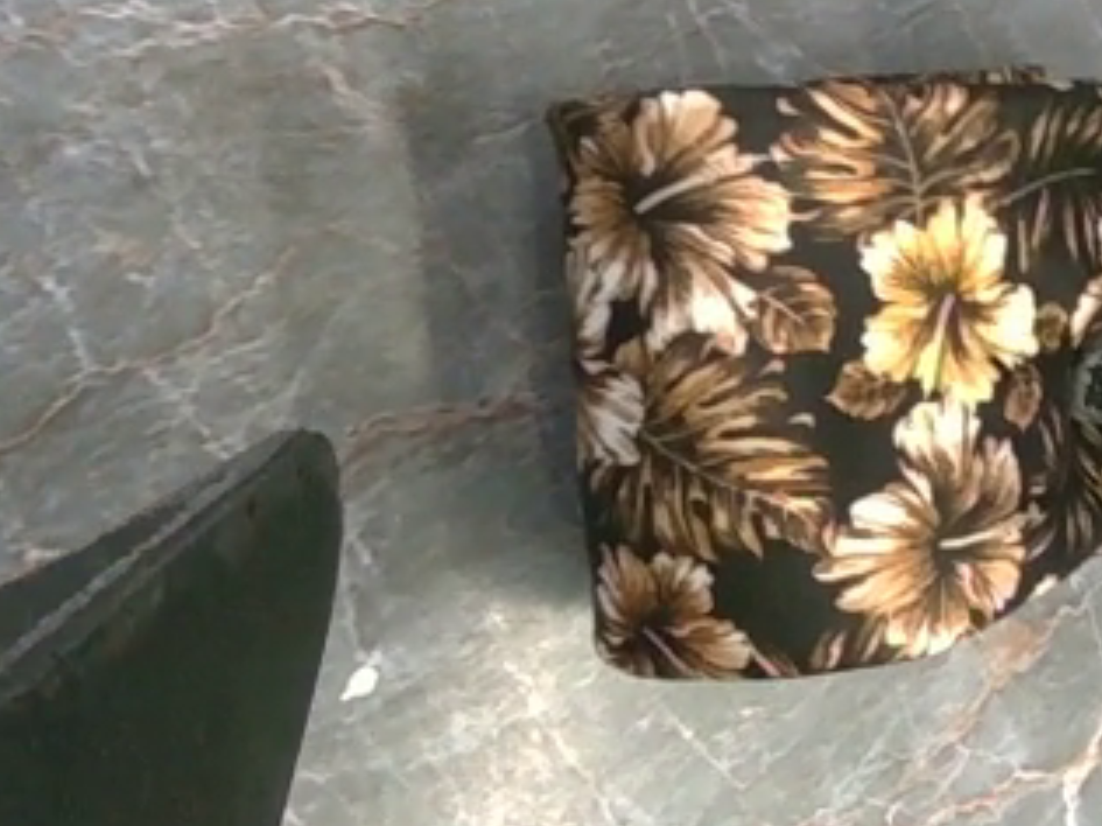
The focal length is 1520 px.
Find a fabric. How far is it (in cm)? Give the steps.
Pixel: (851, 236)
Endpoints: (839, 81), (891, 660)
Size in pixels = √((891 − 839)² + (660 − 81)²) = 581 px
True size ≈ 6.6 cm
Depth = focal length × true size / size in pixels = 1520 × 6.6 / 581 = 17.3 cm
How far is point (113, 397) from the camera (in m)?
0.182
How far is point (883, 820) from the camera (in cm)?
23.5
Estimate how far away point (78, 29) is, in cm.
18.2
